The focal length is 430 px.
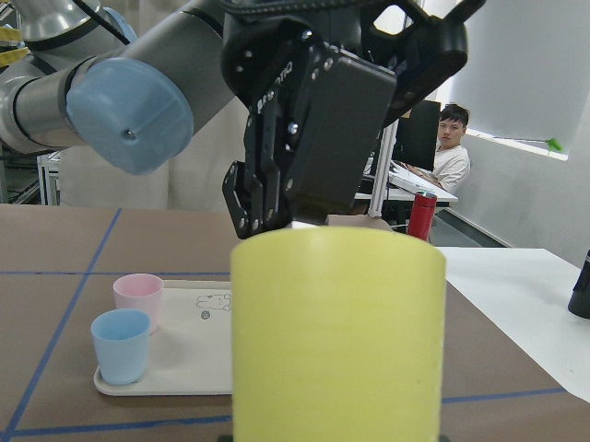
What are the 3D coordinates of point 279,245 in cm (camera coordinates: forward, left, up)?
(13.5, 0.5, -0.8)

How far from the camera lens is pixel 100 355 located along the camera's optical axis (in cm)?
57.7

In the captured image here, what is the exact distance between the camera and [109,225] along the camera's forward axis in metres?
1.115

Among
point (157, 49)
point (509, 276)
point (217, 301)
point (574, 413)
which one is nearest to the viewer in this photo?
point (157, 49)

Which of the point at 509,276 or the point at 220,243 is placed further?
the point at 509,276

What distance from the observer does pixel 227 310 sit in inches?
31.41

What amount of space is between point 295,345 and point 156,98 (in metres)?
0.230

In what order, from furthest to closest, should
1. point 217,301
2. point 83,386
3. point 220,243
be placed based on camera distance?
point 220,243
point 217,301
point 83,386

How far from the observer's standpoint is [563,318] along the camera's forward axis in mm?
1123

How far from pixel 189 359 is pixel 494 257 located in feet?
3.871

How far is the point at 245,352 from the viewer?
0.458 feet

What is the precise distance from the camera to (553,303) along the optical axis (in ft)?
3.921

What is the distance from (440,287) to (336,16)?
0.141 meters

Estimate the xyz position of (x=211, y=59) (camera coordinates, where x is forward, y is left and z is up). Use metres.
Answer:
(0.302, 0.060, 0.114)

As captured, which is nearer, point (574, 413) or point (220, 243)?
point (574, 413)

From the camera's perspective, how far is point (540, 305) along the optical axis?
117.6 cm

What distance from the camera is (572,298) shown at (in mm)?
1152

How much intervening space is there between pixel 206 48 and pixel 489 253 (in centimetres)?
142.9

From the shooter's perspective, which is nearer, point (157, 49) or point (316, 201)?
point (316, 201)

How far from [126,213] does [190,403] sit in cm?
76.8

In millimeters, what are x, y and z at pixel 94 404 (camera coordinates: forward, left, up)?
(559, 265, -244)

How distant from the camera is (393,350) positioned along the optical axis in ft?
0.425
